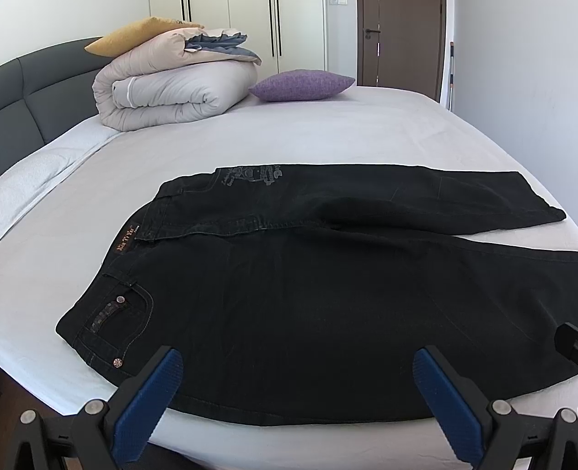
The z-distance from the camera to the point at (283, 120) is 29.5 inches.
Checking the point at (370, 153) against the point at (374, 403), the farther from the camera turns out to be the point at (370, 153).
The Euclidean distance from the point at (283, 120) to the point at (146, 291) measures 25.0 inches.
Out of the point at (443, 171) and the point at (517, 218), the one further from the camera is the point at (443, 171).
